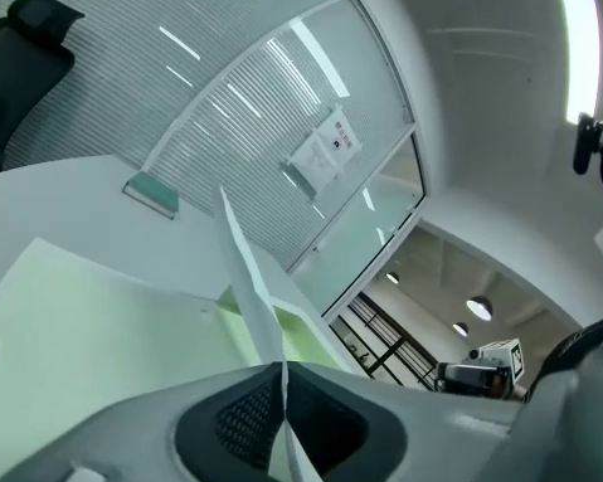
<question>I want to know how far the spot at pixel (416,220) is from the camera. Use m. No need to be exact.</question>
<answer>2.2 meters.</answer>
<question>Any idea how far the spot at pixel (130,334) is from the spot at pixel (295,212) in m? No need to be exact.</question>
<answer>1.2 meters.</answer>
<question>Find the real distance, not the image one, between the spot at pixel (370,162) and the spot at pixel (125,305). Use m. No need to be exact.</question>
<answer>1.6 meters.</answer>
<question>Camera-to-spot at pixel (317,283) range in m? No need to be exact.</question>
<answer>2.2 meters.</answer>
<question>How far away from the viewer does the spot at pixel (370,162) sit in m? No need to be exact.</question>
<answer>1.4 meters.</answer>
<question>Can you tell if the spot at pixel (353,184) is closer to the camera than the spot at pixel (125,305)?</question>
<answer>No.</answer>
